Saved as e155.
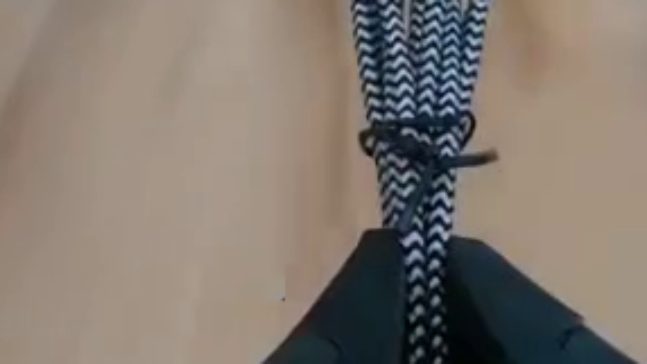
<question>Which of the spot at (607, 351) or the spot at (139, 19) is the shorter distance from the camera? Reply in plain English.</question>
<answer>Comparing the spot at (607, 351) and the spot at (139, 19), the smaller distance from the camera belongs to the spot at (607, 351).</answer>
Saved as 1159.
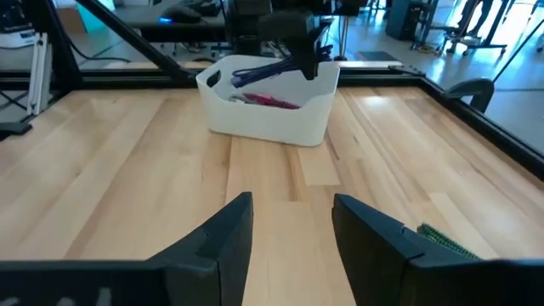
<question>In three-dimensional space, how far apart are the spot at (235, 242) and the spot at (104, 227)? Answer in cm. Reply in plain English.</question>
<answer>The distance of the spot at (235, 242) from the spot at (104, 227) is about 25.4 cm.</answer>
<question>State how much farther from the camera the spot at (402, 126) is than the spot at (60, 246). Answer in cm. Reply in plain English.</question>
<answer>The range offset of the spot at (402, 126) beyond the spot at (60, 246) is 19.7 cm.</answer>
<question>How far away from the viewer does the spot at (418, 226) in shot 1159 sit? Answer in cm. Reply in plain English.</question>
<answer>The distance between the lens and the spot at (418, 226) in shot 1159 is 26.0 cm.</answer>
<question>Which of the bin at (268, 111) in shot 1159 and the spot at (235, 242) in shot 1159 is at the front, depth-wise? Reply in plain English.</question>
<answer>For the bin at (268, 111) in shot 1159 versus the spot at (235, 242) in shot 1159, closer to the camera is the spot at (235, 242) in shot 1159.</answer>
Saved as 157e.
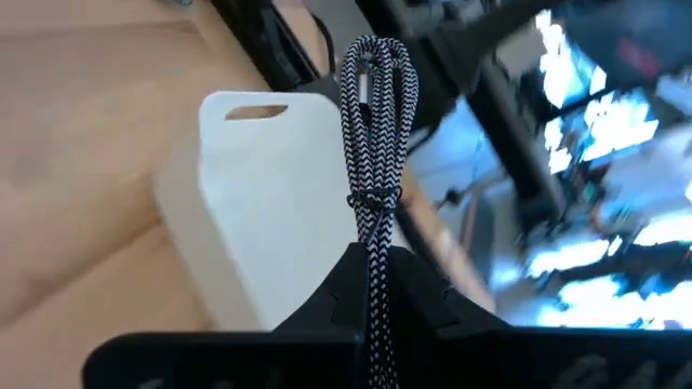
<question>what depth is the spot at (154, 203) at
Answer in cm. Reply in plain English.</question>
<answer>The estimated depth of the spot at (154, 203) from the camera is 22.5 cm.</answer>
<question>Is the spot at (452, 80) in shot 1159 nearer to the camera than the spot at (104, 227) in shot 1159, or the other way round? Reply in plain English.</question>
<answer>Comparing the spot at (104, 227) in shot 1159 and the spot at (452, 80) in shot 1159, the smaller distance from the camera belongs to the spot at (104, 227) in shot 1159.</answer>
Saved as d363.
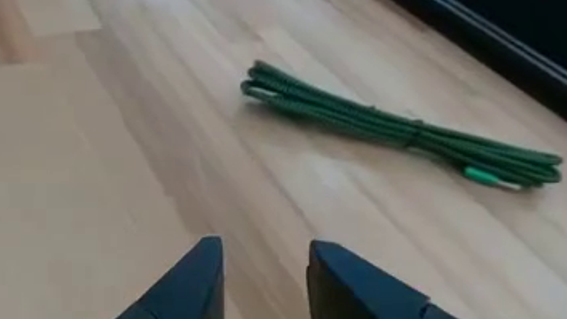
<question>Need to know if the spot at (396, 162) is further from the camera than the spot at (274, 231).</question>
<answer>Yes.</answer>
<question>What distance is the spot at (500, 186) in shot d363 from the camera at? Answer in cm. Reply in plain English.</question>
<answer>The z-distance from the camera to the spot at (500, 186) in shot d363 is 28.6 cm.</answer>
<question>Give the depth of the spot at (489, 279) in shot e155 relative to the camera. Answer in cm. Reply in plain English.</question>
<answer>Looking through the camera, the spot at (489, 279) in shot e155 is about 8.9 cm away.</answer>
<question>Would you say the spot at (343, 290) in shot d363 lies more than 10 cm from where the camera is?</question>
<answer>No.</answer>
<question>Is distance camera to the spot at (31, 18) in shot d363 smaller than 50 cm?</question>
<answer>Yes.</answer>
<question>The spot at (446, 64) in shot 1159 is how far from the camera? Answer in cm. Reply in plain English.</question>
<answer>As far as I can tell, the spot at (446, 64) in shot 1159 is 329.0 cm from the camera.</answer>
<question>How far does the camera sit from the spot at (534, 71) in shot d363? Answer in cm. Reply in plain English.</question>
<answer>The spot at (534, 71) in shot d363 appears at a camera distance of 37.3 cm.</answer>
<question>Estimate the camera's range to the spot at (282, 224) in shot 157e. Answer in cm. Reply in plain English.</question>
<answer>The distance from the camera to the spot at (282, 224) in shot 157e is 29.7 cm.</answer>
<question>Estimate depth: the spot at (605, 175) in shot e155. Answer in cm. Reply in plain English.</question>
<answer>The camera sees the spot at (605, 175) in shot e155 at a depth of 25.4 cm.</answer>
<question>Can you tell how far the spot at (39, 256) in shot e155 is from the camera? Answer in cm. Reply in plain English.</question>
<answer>The spot at (39, 256) in shot e155 appears at a camera distance of 24.9 cm.</answer>
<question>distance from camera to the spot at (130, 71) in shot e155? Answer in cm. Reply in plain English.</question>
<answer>From the lens, the spot at (130, 71) in shot e155 is about 32.7 cm away.</answer>
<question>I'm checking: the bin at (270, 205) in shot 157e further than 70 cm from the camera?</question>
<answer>No.</answer>
